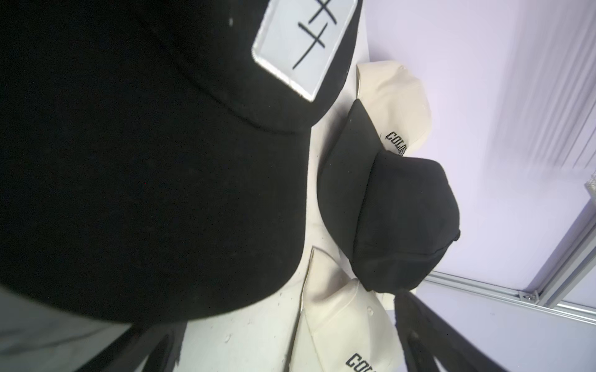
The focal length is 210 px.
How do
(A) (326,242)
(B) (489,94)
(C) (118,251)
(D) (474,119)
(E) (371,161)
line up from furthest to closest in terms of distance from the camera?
1. (D) (474,119)
2. (B) (489,94)
3. (E) (371,161)
4. (A) (326,242)
5. (C) (118,251)

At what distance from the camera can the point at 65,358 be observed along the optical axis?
6.5 centimetres

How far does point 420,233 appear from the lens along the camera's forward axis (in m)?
0.231

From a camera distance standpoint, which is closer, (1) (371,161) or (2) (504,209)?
(1) (371,161)

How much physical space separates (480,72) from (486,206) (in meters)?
0.303

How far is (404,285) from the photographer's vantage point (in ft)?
0.818

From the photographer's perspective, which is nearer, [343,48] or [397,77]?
[343,48]

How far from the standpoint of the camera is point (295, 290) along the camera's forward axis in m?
0.188

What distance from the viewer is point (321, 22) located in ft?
0.289

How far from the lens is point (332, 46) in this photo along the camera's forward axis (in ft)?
0.326

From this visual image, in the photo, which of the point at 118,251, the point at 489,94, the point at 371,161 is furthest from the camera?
the point at 489,94

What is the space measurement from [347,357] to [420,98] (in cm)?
34.0

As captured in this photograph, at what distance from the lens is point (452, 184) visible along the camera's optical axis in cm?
49.3

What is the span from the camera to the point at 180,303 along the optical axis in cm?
7.1

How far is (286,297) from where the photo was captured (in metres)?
0.176

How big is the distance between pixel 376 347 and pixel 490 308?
0.658 metres

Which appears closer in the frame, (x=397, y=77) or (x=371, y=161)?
(x=371, y=161)

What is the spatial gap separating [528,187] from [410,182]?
1.229ft

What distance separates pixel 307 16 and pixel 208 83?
46mm

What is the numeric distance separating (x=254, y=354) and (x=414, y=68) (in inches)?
17.54

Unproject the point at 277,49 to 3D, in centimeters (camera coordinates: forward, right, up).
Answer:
(8.0, -0.8, 4.9)

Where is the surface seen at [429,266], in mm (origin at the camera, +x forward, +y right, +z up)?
(247, 152, -87)

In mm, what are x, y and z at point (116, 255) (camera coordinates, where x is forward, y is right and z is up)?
(59, -52, -19)
